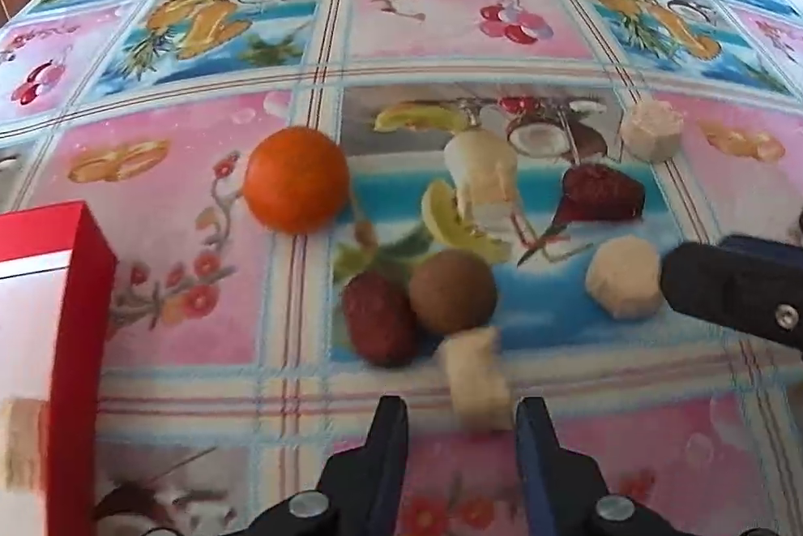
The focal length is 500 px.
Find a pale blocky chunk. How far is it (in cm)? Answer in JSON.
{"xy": [476, 376], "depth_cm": 11.6}
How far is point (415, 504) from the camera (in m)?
0.12
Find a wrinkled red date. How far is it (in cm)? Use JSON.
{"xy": [377, 317], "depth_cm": 12.7}
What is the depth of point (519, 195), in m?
0.17
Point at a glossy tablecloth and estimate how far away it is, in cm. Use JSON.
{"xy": [464, 15], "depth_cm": 24.0}
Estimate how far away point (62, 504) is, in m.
0.08
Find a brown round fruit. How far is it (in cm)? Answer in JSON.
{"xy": [452, 291], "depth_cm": 12.6}
